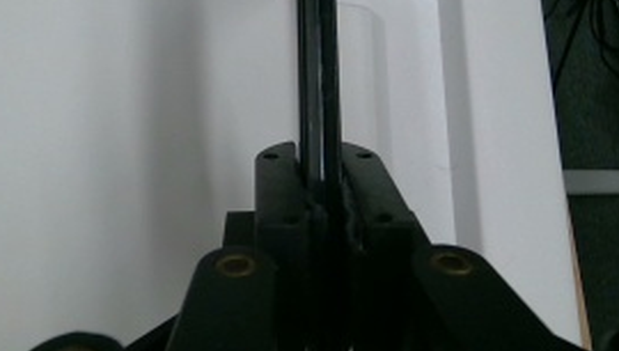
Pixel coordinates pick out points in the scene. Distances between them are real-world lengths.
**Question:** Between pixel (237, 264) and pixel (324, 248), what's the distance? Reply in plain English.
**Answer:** That's roughly 0.8 inches.

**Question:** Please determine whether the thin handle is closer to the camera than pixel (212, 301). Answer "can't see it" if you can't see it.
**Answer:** no

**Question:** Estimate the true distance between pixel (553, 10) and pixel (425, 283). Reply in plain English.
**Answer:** Close to 62.8 inches.

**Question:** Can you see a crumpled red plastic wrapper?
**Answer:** no

